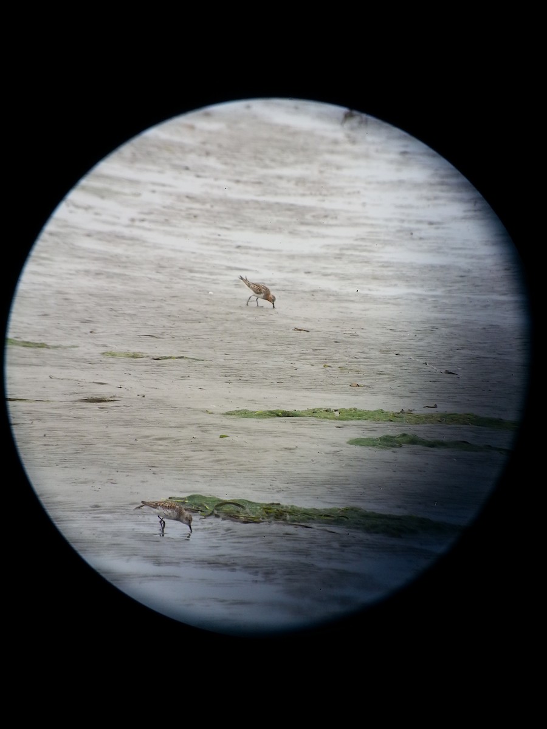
Estimate the real-world distance between the green algae streak near (317, 515) and the green algae mat near (383, 416). Report lengths in m. Roughly is fine.

~0.4 m

Where along the depth axis is the green algae mat near (383, 416), counting from the camera (m)? Roughly is fine.

~2.3 m

From the camera, how far is the sandpiper foraging on dry sand near (168, 513) (m)? Roughly is fine.

~2.2 m

Depth to the green algae streak near (317, 515), please. Report lengths in m. Roughly is fine.

~2.2 m

